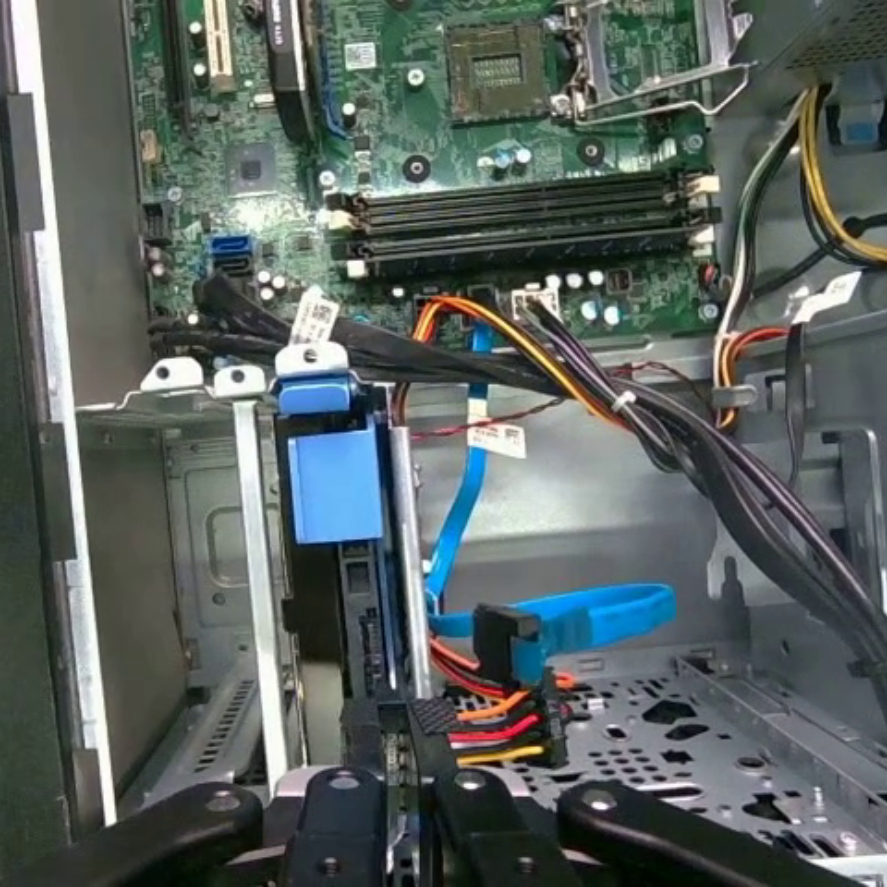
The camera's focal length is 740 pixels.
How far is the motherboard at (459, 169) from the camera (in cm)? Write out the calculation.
True span ≈ 24.4 cm
Endpoints: (141, 169), (710, 169)
Span in pixels = 710 − 141 = 569 px
Depth = focal length × true span ÷ span in pixels = 740 × 24.4 ÷ 569 = 31.7 cm
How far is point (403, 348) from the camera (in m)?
0.25
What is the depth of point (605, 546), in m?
0.34
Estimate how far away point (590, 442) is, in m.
0.33
